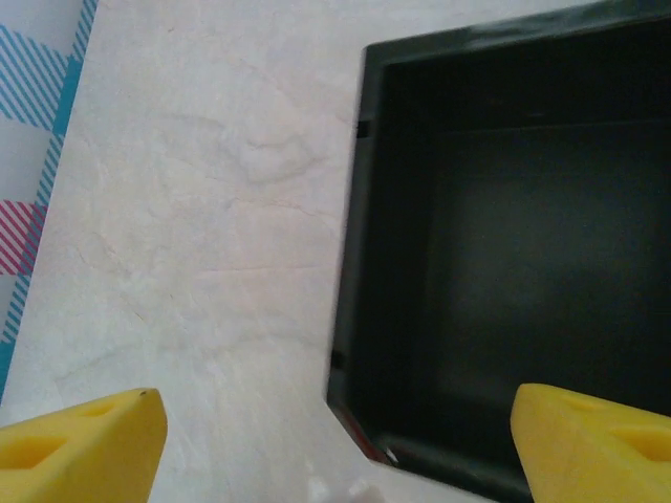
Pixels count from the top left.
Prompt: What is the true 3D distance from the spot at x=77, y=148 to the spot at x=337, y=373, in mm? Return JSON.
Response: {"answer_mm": 396}

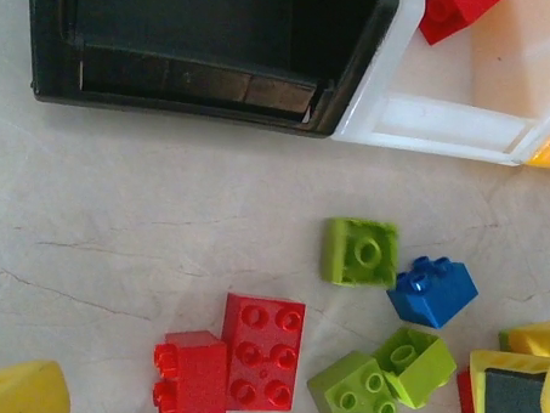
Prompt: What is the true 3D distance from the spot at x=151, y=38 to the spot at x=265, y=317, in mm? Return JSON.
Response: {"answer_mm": 133}

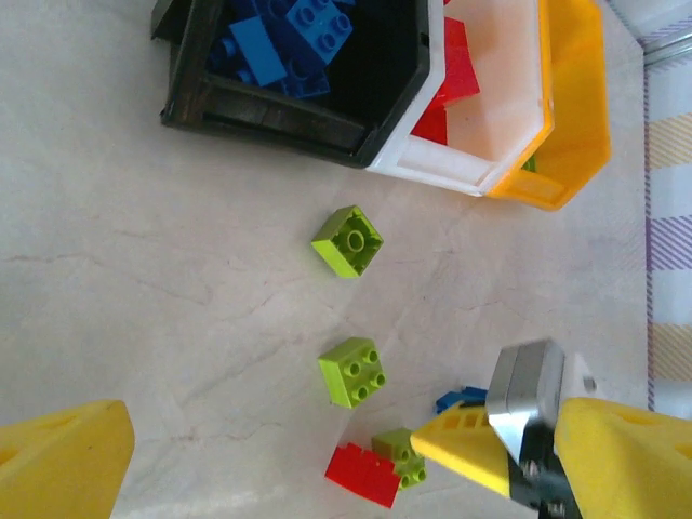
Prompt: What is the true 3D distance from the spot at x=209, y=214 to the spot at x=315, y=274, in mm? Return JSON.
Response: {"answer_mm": 74}

